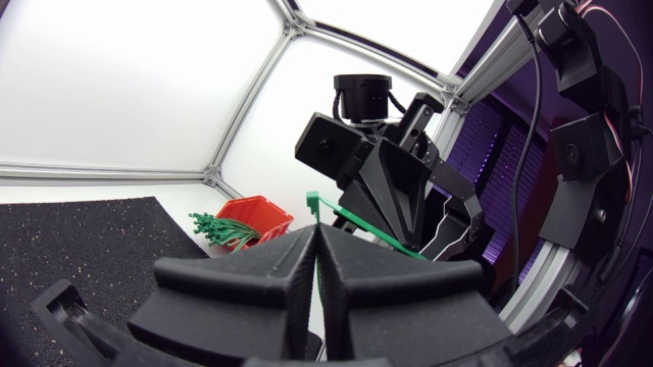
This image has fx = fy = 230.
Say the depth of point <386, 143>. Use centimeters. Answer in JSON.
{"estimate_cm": 16}
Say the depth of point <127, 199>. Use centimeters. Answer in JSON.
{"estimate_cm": 45}
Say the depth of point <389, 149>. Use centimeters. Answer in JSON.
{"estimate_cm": 16}
